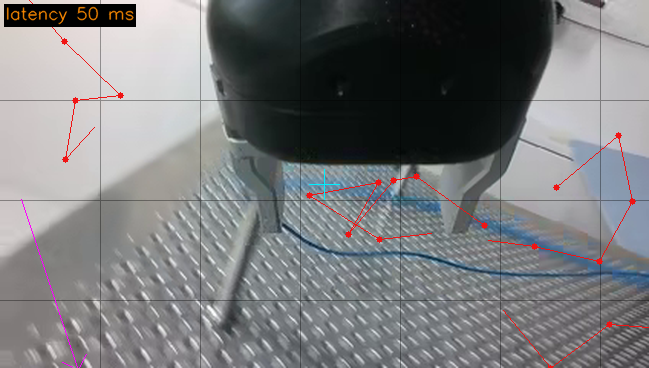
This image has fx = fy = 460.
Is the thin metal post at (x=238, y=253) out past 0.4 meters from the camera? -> Nope
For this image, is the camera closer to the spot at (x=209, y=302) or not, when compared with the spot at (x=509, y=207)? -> Yep
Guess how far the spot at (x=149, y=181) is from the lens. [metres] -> It's 0.414 meters away.
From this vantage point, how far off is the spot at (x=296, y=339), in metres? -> I'd say 0.307 meters.
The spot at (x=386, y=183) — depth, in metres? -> Looks like 0.627 meters.
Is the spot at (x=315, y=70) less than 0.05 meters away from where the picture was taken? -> Nope
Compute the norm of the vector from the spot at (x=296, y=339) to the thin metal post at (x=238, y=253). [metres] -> approx 0.075 meters
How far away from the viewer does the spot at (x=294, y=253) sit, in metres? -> It's 0.395 meters away.
